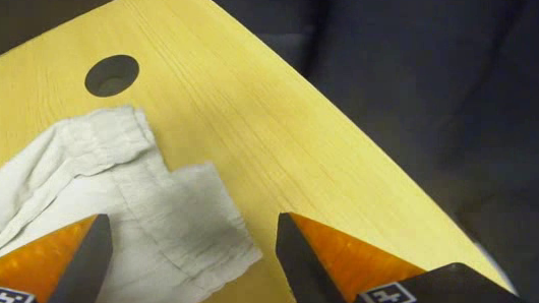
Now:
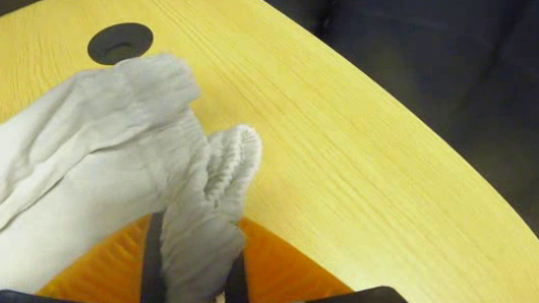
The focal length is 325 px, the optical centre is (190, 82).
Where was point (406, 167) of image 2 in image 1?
[378, 183]
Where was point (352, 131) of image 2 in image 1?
[326, 149]
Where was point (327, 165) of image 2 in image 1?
[298, 183]
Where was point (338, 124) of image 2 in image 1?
[312, 143]
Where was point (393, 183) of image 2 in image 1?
[362, 200]
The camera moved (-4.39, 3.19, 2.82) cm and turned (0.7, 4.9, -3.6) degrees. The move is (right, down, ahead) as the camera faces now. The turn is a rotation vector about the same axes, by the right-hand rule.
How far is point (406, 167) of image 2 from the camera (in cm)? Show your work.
In image 1: (378, 183)
Lens distortion: too large to triangulate
Depth ~ 21.9 cm
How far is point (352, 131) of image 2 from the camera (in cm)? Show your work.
In image 1: (326, 149)
Lens distortion: too large to triangulate
Depth ~ 25.2 cm
